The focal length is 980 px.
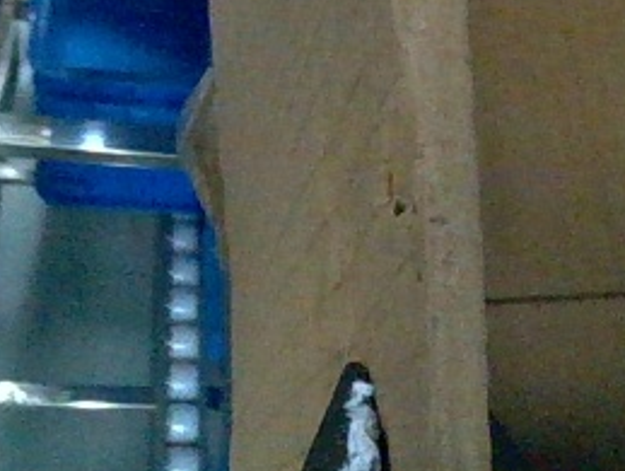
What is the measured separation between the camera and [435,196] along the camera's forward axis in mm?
74

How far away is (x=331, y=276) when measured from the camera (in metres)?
0.112

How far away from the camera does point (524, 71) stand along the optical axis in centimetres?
31.4

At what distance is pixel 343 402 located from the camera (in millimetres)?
84

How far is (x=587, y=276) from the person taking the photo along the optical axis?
0.293 meters

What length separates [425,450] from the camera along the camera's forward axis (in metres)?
0.076

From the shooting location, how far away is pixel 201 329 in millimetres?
837

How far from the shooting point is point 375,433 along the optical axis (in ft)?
0.267

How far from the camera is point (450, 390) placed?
0.240 feet

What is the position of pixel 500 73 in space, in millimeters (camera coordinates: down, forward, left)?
(-52, 312, -61)
